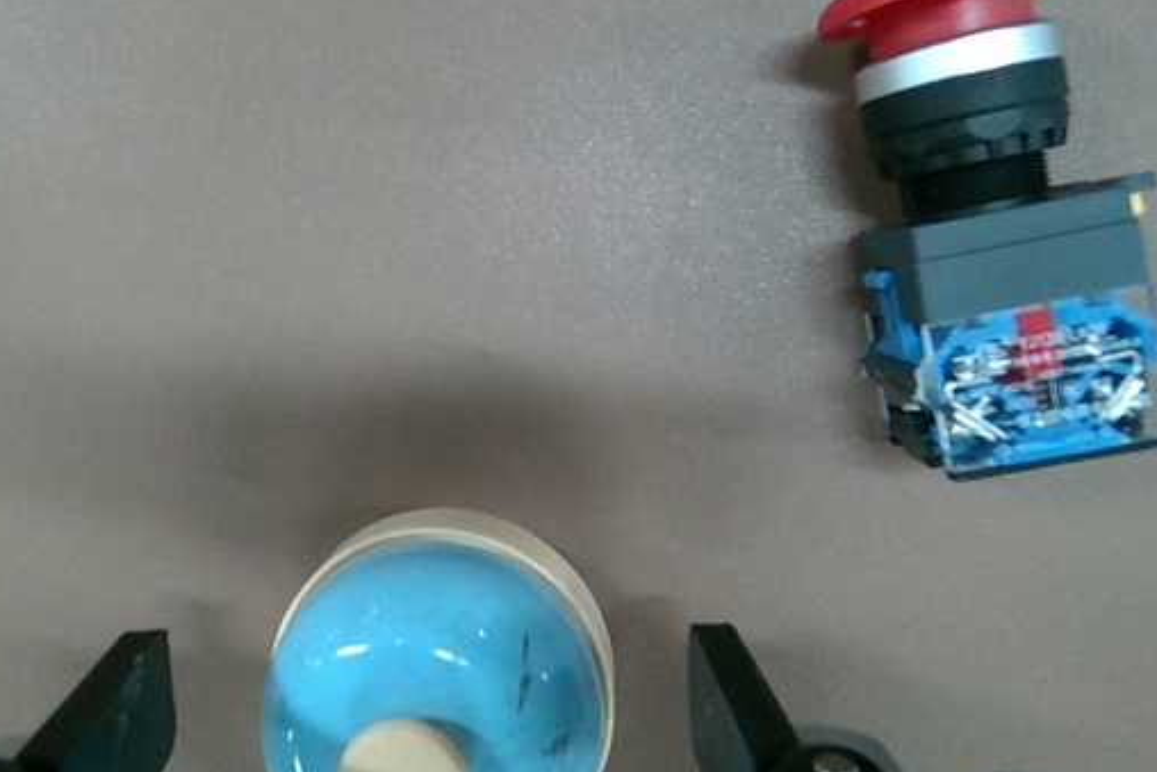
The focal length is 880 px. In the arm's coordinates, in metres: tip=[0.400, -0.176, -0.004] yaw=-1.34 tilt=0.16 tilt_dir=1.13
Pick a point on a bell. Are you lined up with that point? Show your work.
Bell: at (438, 720)
Going straight down, the gripper lands at: (430, 643)
Offset right in the image ≈ 0.006 m
Offset up in the image ≈ 0.000 m
Image right, in the arm's axes = (cos(yaw), sin(yaw)) = (cos(-1.34), sin(-1.34)) = (0.229, -0.973)
Image up, in the arm's axes = (-sin(yaw), cos(yaw)) = (0.973, 0.229)
Move = offset right × image right + offset up × image up = 0.006 × (0.229, -0.973) + 0.000 × (0.973, 0.229) = (0.001, -0.006) m
Goal = tip + move = (0.400, -0.176) + (0.001, -0.006) = (0.401, -0.182) m
Distance to move = √(0.001² + (-0.006)²) = 0.006 m
Lined up (within 0.02 m)? 0.006 < 0.02, so yes
